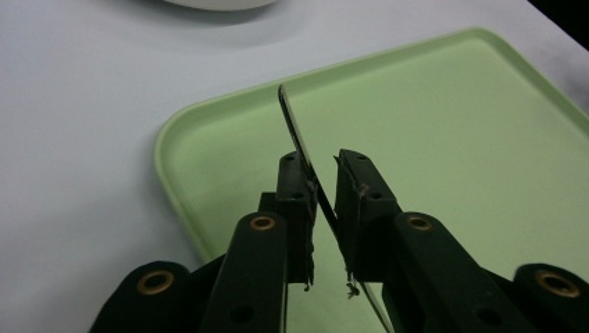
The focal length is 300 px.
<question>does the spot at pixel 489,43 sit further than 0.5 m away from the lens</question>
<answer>No.</answer>
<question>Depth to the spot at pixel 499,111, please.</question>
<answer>~0.278 m.</answer>
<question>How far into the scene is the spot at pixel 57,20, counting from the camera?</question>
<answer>~0.177 m.</answer>
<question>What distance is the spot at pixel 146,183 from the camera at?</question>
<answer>~0.146 m.</answer>
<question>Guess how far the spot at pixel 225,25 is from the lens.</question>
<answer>~0.220 m.</answer>
